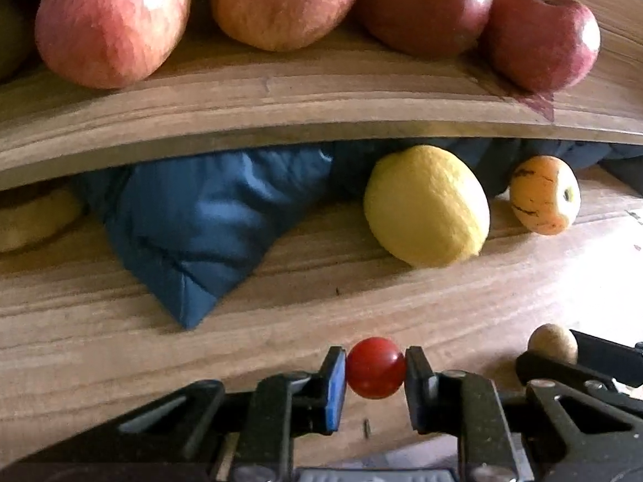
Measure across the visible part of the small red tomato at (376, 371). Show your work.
True span ≈ 2.2 cm
Edges: (376, 336), (376, 399)
Apparent span = 399 - 336 = 63 px
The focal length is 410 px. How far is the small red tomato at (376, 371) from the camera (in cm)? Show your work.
Distance from the camera = focal length × true span / apparent span = 410 × 2.2 / 63 = 14.3 cm
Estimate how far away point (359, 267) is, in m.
0.200
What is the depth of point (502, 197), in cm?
25.0
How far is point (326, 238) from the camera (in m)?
0.202
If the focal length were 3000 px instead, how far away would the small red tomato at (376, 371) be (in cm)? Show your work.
Distance from the camera = focal length × true span / apparent span = 3000 × 2.2 / 63 = 104.8 cm
